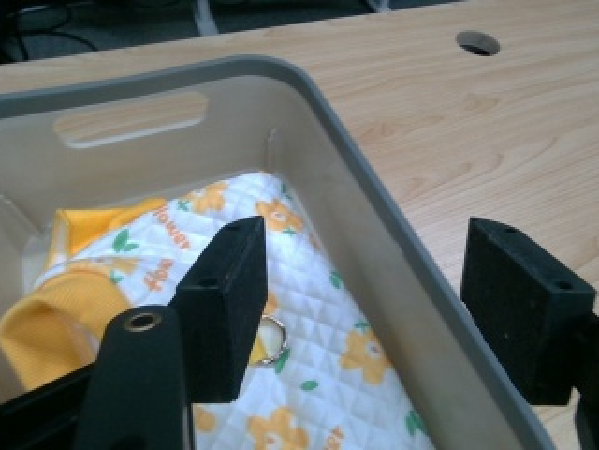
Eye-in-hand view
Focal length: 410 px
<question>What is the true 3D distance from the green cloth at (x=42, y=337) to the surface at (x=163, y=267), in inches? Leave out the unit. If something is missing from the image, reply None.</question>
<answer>None</answer>
<question>Point to the cloth, then give the depth in inches. If something is missing from the image, reply None.</question>
<answer>(x=324, y=317), 8.1 inches</answer>
<question>What's the as-the-crow-flies distance from the surface at (x=60, y=304) to the surface at (x=167, y=184), in inches? Leave out the unit.</question>
<answer>4.9</answer>
